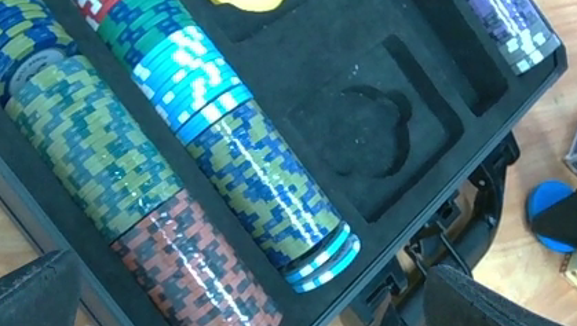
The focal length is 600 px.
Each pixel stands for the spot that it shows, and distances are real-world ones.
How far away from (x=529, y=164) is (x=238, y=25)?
0.246 metres

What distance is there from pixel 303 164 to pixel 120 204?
9.2 centimetres

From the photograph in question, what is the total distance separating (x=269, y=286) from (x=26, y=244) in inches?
4.37

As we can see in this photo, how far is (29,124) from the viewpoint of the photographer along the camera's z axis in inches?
8.69

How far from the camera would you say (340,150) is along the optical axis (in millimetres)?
311

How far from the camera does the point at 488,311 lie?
0.109 metres

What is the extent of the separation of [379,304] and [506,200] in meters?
0.167

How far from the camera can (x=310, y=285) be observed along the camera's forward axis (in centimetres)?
25.3

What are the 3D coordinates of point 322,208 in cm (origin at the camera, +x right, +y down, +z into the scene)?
(1.4, 2.0, 25.8)

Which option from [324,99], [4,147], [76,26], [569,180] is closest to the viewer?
[4,147]

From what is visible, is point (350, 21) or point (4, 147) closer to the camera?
point (4, 147)

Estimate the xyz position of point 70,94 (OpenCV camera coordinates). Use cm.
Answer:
(-8.2, -2.6, 22.1)

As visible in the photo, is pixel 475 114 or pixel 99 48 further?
pixel 475 114

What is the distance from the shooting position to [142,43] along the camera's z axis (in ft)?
0.804

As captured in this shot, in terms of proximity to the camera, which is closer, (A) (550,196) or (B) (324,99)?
(B) (324,99)

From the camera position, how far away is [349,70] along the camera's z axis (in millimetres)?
324

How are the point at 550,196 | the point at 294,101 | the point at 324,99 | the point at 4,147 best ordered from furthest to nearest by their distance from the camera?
1. the point at 550,196
2. the point at 324,99
3. the point at 294,101
4. the point at 4,147

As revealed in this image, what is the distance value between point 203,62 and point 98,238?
8.4 centimetres

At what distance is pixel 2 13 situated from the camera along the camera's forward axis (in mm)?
219

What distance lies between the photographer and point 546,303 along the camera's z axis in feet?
1.310

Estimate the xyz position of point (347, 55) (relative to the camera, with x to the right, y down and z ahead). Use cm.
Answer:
(3.0, -5.5, 31.1)

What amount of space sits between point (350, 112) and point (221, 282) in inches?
5.36

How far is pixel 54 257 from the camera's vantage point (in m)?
0.132
